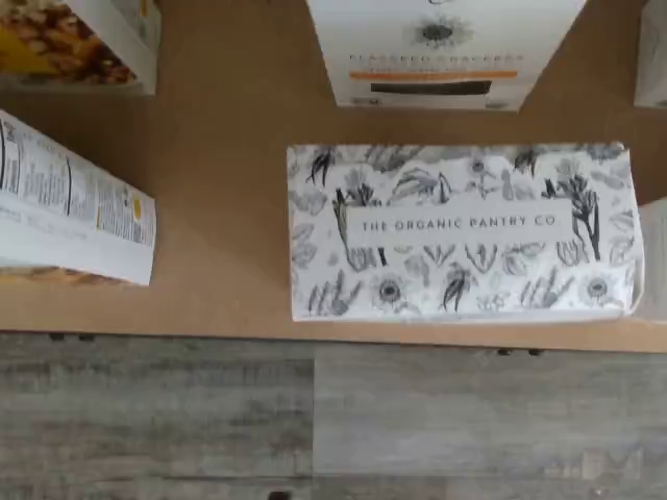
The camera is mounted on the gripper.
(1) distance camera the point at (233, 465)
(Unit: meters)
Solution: 0.469 m
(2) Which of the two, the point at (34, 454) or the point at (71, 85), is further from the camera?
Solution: The point at (34, 454)
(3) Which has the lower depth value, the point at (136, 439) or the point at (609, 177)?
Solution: The point at (609, 177)
